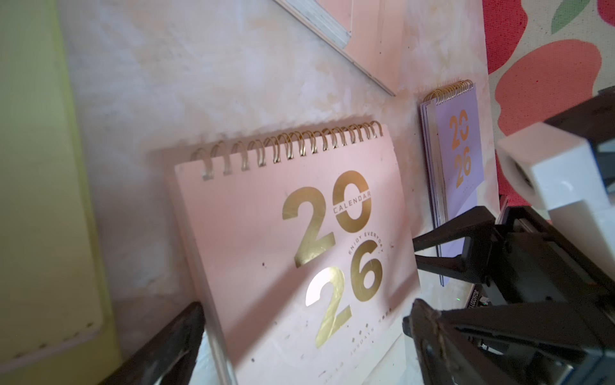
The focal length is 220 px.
Q: How far away from the viewer does the point at column 223, row 167 sit? I need it in centimetres. Answer in JSON.
A: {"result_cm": 8.9}
Q: what is distance between the point at column 223, row 167 and the point at column 152, row 71
I need it in centimetres. Answer in JSON.
A: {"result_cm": 4.4}
Q: Tell me the distance from the viewpoint to the point at column 152, row 71. I need it in centimetres. Answer in JSON.
A: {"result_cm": 8.5}
Q: How far back from the lens is the point at column 186, row 322? I need it in centimetres. Answer in JSON.
A: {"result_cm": 8.3}
Q: Tell me the distance between the camera and the point at column 92, row 97. I need it in centimetres. Answer in JSON.
A: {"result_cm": 7.4}
